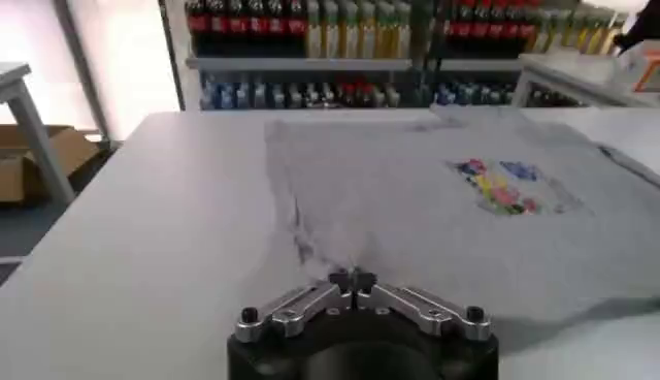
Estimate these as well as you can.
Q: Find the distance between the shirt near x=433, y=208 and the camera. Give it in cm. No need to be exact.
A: Around 43 cm.
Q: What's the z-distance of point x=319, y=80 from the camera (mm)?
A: Around 1570 mm.
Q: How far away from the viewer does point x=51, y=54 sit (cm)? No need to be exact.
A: Around 171 cm.
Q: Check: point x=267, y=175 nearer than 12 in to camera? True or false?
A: False.
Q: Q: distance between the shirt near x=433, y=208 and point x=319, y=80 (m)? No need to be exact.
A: Around 1.28 m.
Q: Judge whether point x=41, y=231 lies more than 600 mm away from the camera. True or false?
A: True.
